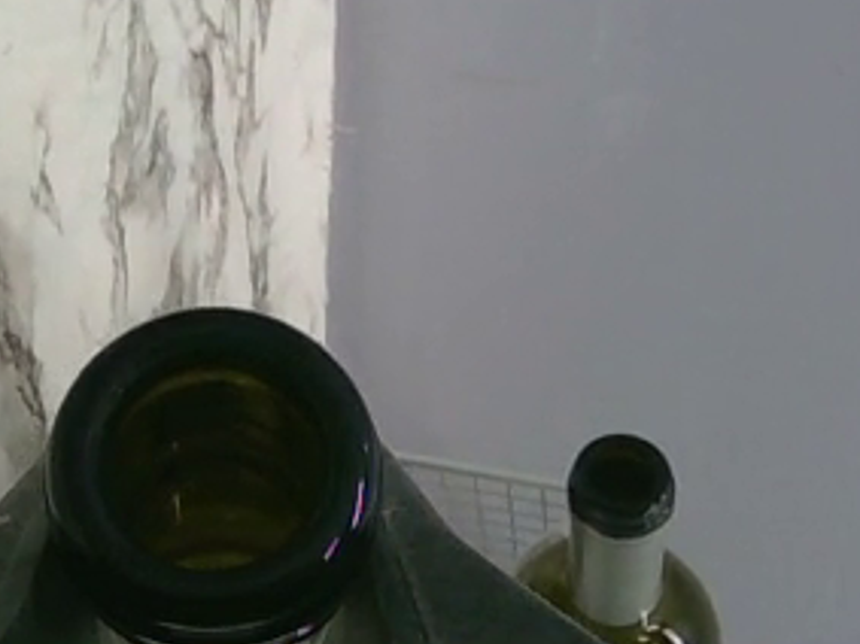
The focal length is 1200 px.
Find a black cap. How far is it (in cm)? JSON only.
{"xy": [621, 475], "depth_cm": 32.6}
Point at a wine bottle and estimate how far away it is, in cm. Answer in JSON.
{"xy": [609, 575], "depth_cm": 34.5}
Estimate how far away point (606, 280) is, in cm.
51.2
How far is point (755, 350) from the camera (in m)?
0.502
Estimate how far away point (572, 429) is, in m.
0.546
